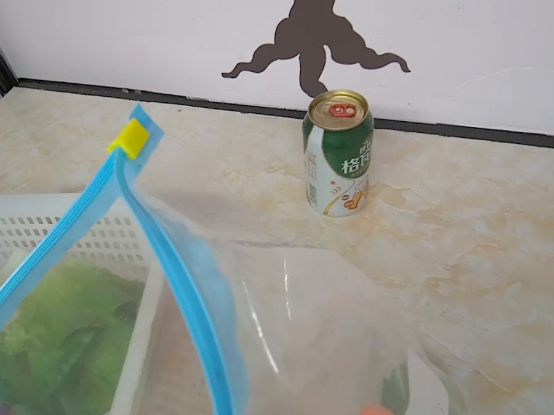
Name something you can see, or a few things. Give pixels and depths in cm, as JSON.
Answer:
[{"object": "light-blue zipper strip", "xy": [196, 338], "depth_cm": 8.8}]

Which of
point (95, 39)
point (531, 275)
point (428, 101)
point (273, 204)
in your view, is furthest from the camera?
point (95, 39)

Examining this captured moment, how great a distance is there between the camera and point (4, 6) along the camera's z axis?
2.074 ft

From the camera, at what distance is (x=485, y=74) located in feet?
1.665

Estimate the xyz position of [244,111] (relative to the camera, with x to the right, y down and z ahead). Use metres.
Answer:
(-0.051, -0.133, 0.608)

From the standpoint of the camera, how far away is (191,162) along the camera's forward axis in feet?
1.751

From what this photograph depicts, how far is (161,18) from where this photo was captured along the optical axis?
0.571 m

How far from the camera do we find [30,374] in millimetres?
279

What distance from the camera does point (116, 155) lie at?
134mm

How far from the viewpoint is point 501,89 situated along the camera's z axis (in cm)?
51.3

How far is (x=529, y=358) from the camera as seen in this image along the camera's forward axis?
352mm

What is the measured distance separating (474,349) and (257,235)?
222mm

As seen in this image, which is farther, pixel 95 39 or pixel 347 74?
pixel 95 39

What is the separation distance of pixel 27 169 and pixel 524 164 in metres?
0.630

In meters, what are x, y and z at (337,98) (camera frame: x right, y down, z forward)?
(0.054, -0.096, 0.399)

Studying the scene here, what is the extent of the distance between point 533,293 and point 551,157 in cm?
16.6

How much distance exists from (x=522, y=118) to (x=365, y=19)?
21.6cm

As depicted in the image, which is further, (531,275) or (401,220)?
(401,220)
